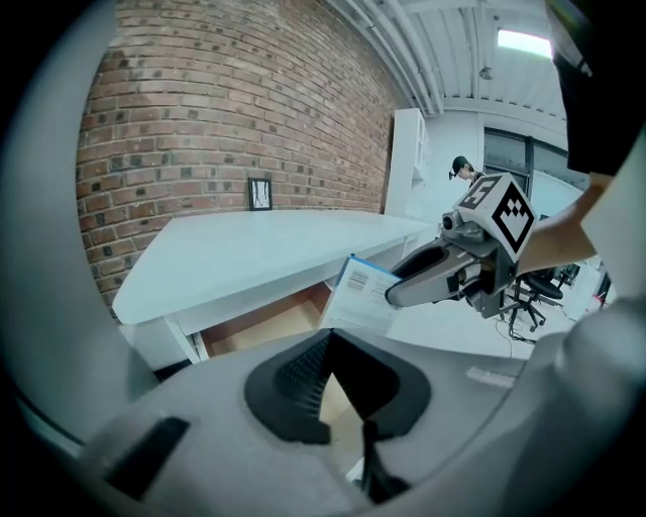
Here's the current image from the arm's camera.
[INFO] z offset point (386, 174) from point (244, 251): 135 cm.
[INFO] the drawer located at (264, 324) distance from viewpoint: 33 cm.
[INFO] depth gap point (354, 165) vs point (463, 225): 95 cm.
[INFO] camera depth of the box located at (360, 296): 17 cm.
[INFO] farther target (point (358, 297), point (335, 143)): Point (335, 143).
